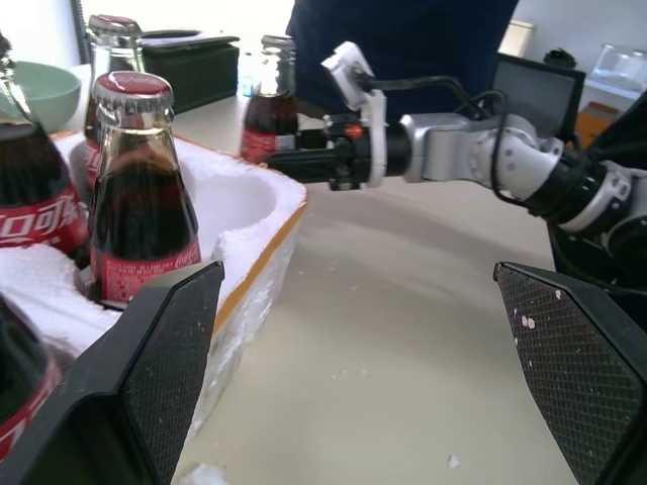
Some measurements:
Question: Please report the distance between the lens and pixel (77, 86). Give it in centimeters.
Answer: 48.7

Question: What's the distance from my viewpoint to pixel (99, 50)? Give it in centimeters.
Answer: 22.5

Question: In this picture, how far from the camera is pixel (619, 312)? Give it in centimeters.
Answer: 6.8

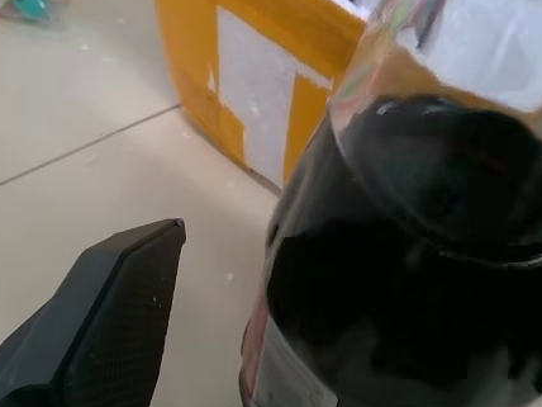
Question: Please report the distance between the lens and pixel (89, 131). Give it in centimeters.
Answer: 26.3

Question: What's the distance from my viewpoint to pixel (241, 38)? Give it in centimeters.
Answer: 18.1

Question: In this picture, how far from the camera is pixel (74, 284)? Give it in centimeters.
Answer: 7.2

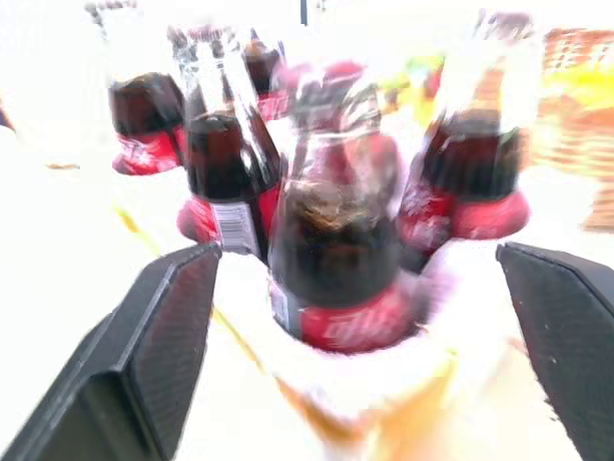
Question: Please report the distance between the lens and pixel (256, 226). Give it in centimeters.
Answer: 20.2

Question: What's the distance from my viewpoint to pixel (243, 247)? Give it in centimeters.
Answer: 20.5

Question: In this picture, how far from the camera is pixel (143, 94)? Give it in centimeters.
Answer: 23.3

